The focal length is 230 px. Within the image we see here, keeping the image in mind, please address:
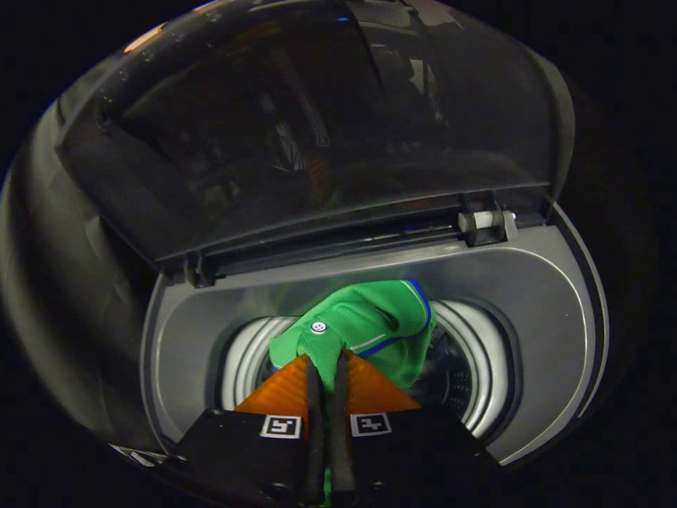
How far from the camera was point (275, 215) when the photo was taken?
0.514 feet

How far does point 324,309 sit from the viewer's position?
156 mm

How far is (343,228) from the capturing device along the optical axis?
0.534 ft

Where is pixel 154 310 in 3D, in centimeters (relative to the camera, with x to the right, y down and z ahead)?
(-18.8, 6.5, 16.8)

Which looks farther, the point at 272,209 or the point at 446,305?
the point at 446,305

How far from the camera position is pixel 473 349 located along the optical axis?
15.8 cm

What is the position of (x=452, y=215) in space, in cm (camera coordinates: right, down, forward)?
(8.2, -3.2, 14.7)

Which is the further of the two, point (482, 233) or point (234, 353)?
point (234, 353)

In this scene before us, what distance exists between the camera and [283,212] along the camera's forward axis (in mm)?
155

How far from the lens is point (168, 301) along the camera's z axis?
0.18m

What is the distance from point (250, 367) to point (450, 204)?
0.26 meters

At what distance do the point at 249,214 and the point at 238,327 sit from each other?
0.527 ft

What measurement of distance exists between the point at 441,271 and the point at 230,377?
0.790 ft

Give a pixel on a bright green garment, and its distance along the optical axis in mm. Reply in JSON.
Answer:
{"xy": [363, 328], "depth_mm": 142}

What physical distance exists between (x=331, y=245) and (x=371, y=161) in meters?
0.07

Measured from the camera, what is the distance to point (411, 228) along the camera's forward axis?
0.516 feet

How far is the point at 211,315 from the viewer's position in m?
0.20
